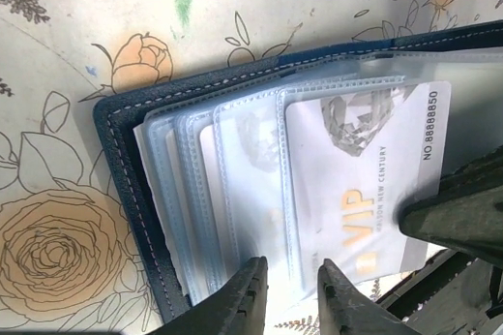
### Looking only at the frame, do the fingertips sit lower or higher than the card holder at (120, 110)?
lower

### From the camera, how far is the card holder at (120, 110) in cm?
10.8 centimeters

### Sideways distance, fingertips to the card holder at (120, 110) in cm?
4.4 centimeters left

